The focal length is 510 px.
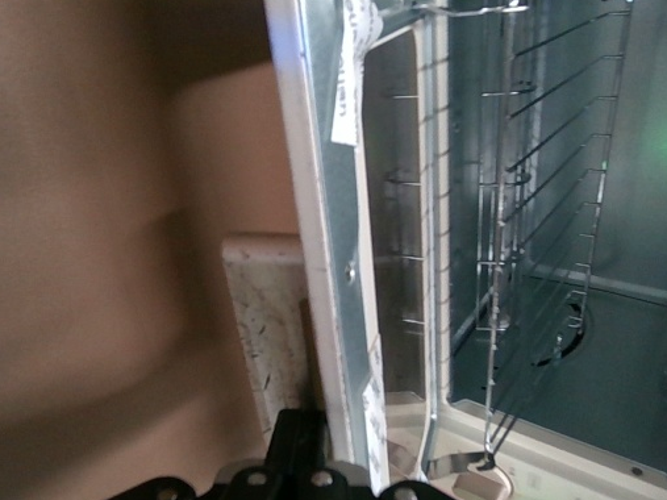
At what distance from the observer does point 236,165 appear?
0.21 m

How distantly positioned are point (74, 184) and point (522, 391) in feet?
1.04

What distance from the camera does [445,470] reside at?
1.164ft

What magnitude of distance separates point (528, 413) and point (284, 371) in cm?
24.9

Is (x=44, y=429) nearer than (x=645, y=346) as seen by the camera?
Yes

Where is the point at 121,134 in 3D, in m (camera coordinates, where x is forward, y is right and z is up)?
(0.164, -0.068, 0.037)

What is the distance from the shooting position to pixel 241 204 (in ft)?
0.70

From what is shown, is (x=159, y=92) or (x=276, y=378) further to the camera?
(x=159, y=92)

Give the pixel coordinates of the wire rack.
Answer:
[546, 203]

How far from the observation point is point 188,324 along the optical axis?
0.20 meters

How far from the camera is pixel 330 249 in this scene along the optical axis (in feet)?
0.38

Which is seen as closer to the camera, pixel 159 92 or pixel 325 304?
pixel 325 304

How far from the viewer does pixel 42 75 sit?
14.2 centimetres

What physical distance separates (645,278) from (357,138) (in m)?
0.42

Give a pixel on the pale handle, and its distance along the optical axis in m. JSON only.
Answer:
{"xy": [263, 320], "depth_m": 0.145}

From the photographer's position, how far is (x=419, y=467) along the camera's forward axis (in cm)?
32.0

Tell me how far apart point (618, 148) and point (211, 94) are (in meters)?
0.36

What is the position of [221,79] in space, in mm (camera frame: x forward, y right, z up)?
(192, -42, 64)

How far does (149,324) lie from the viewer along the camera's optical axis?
0.19 metres
